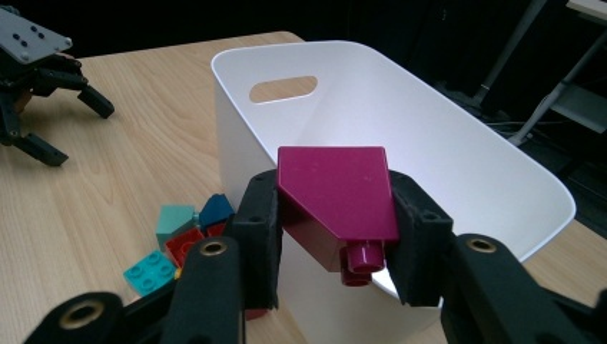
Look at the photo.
Between the spot at column 37, row 149 and the magenta brick @ column 337, row 197, the lens is nearest to the magenta brick @ column 337, row 197.
When the spot at column 394, row 204 and the white tub @ column 430, row 135 are compared by distance to the camera, the closer is the spot at column 394, row 204.
The spot at column 528, row 46 appears at a camera distance of 1736mm.
The actual distance between the magenta brick @ column 337, row 197 and the spot at column 528, row 46 is close to 2193mm.
Straight-line distance, the white tub @ column 430, row 135 to the spot at column 95, row 148: 375mm.
From where the picture was taken, the spot at column 138, row 161 is about 363mm away.
The distance from the spot at column 259, row 184 to the spot at column 394, row 204 is 39mm.
